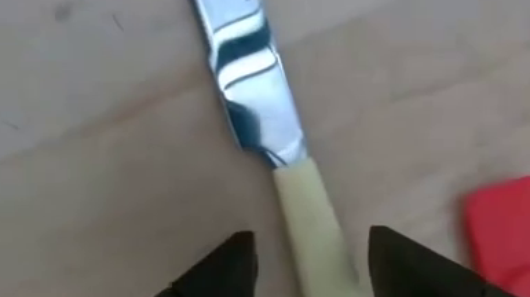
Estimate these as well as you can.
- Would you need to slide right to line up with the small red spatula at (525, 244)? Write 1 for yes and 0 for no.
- 1
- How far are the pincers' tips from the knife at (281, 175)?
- 0.018 meters
